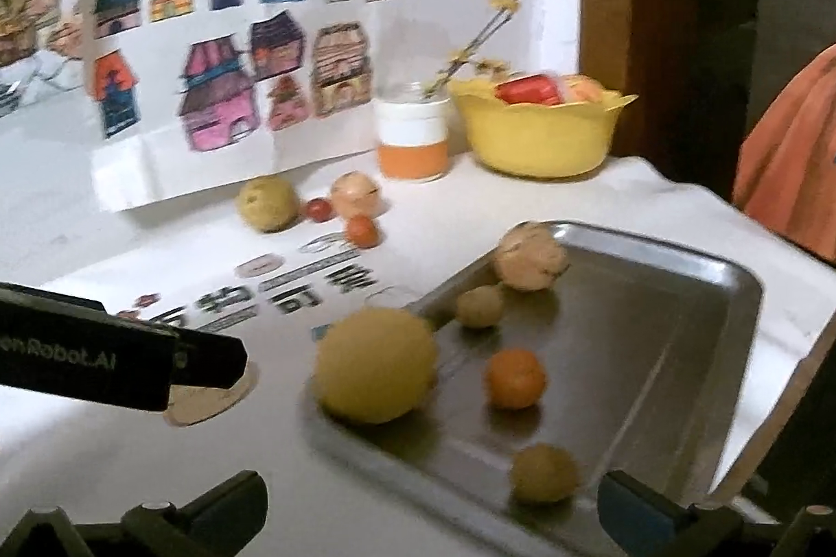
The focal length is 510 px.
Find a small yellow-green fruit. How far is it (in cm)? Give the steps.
Location: (543, 473)
Edges: (509, 474), (579, 474)
Span in pixels = 579 - 509 = 70 px
Actual span ≈ 3.0 cm
Depth = focal length * actual span / span in pixels = 510 * 3.0 / 70 = 21.9 cm
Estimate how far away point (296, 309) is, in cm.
35.4
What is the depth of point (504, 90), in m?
0.54
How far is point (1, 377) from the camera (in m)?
0.09
